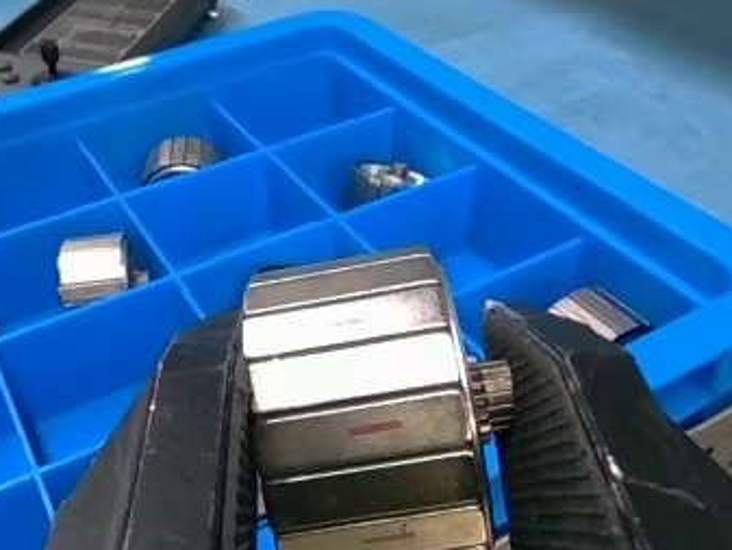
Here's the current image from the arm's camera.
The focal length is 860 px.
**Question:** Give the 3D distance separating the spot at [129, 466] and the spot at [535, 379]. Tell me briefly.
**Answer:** It's about 0.040 m.

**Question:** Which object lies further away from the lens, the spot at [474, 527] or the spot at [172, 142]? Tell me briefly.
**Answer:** That would be the spot at [172, 142].

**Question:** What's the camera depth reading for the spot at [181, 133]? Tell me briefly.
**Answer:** Maybe 0.330 m.

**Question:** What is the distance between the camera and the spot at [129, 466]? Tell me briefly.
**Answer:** The spot at [129, 466] sits about 0.068 m away.

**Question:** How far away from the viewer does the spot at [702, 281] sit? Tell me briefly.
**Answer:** About 0.230 m.

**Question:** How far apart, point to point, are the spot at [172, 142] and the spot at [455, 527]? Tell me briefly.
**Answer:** Estimated: 0.242 m.

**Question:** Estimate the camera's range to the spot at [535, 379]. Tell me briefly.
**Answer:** Estimated at 0.086 m.

